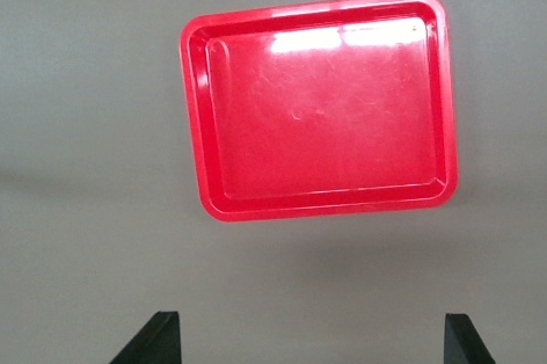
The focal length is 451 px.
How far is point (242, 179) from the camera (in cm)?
60.9
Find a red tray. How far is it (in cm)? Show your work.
Position in the image: (315, 120)
Opposite edges: (190, 126), (452, 96)
Size in the image = √((452 − 190)² + (126 − 96)²) = 264 px
Physical size ≈ 33.4 cm
Distance from the camera = focal length × physical size / size in the image = 451 × 33.4 / 264 = 57.1 cm
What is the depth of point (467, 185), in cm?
58.7
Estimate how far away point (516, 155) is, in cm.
57.6
